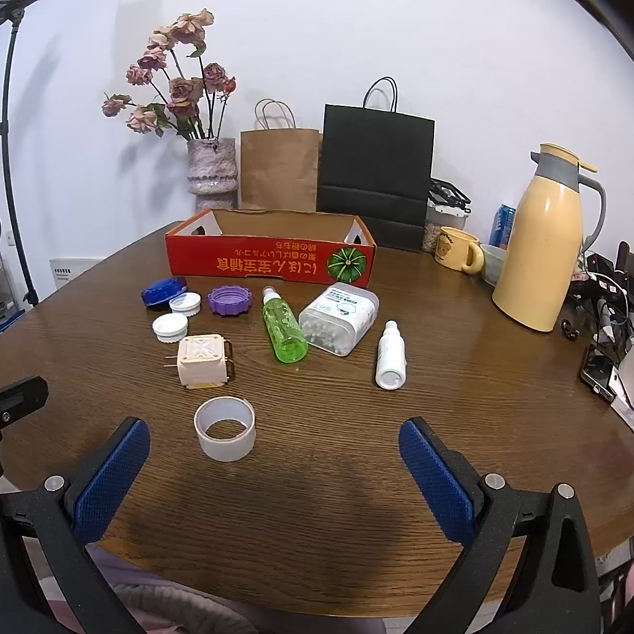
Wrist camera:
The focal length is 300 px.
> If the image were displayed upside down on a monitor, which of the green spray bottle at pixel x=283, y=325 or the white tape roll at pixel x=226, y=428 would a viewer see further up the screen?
the white tape roll
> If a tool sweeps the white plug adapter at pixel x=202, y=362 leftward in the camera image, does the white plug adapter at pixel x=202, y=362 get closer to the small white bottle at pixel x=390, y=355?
no
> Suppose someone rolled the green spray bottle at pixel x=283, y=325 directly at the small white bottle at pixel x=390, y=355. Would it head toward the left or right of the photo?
right
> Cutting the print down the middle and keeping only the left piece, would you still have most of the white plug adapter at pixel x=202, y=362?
yes
